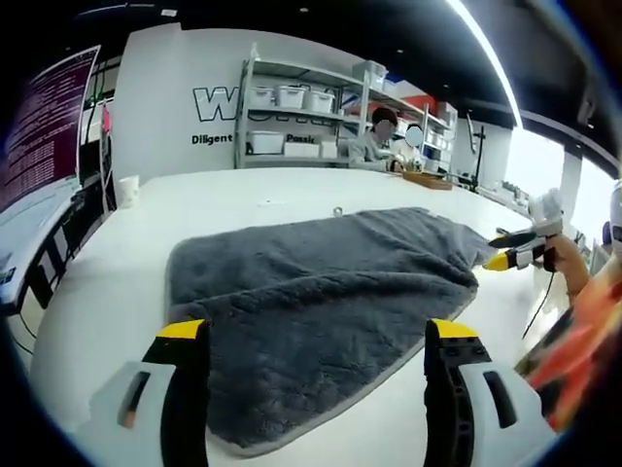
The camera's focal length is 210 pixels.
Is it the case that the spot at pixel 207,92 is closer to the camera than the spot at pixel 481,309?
no
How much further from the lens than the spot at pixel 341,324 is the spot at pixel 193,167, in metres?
~1.99m
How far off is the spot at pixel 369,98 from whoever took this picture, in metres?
~2.90m
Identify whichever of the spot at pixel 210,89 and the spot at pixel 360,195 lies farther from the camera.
the spot at pixel 210,89
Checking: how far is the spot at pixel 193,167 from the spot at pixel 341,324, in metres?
~2.68m
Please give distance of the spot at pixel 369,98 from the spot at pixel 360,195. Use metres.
~3.19m
